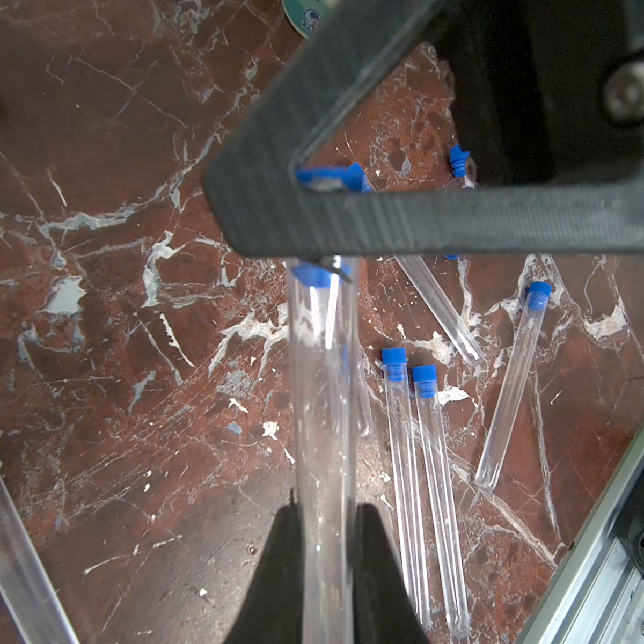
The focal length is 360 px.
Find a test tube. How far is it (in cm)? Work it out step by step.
Pixel: (526, 334)
Opposite edges: (484, 489), (541, 281)
Size in pixels = √((541 - 484)² + (489 - 281)²) = 216 px
Real size ≈ 15.9 cm
Distance from the camera = focal length · real size / size in pixels = 360 · 15.9 / 216 = 26.5 cm
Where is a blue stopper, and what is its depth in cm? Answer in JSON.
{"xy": [541, 289], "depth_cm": 29.2}
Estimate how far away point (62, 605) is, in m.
0.165
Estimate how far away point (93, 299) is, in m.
0.187
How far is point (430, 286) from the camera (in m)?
0.264
